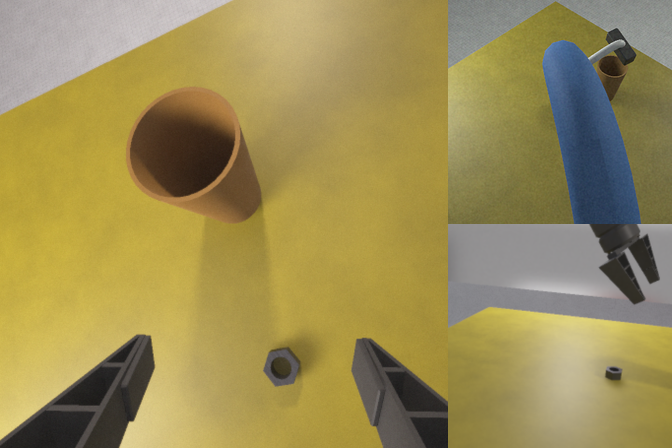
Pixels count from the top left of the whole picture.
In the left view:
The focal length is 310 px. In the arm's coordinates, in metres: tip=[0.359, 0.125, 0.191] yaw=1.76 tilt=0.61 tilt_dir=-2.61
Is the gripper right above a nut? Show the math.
Nut: at (274, 373)
Where the gripper would land if lowered vertically: (294, 320)
Gap right in the image: about -0.016 m
Gap up in the image: about -0.041 m
Image right, in the arm's axes = (cos(yaw), sin(yaw)) = (cos(1.76), sin(1.76)) = (-0.188, 0.982)
Image up, in the arm's axes = (-sin(yaw), cos(yaw)) = (-0.982, -0.188)
Move = gap right * image right + gap up * image up = -0.016 * (-0.188, 0.982) + (-0.041) * (-0.982, -0.188) = (0.043, -0.008) m
New position = tip + move = (0.359, 0.125) + (0.043, -0.008) = (0.402, 0.117) m
Length of the move = sqrt(0.043^2 + (-0.008)^2) = 0.044 m
Lined up (within 0.02 m)? 0.044 >= 0.02, so no
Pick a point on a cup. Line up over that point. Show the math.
Cup: at (194, 155)
Where the gripper would land if lowered vertically: (294, 320)
Gap right in the image: about -0.076 m
Gap up in the image: about 0.135 m
Image right, in the arm's axes = (cos(yaw), sin(yaw)) = (cos(1.76), sin(1.76)) = (-0.188, 0.982)
Image up, in the arm's axes = (-sin(yaw), cos(yaw)) = (-0.982, -0.188)
Move = gap right * image right + gap up * image up = -0.076 * (-0.188, 0.982) + 0.135 * (-0.982, -0.188) = (-0.118, -0.100) m
New position = tip + move = (0.359, 0.125) + (-0.118, -0.100) = (0.241, 0.025) m
Length of the move = sqrt((-0.118)^2 + (-0.100)^2) = 0.155 m
Lined up already (within 0.02 m)? 0.155 >= 0.02, so no
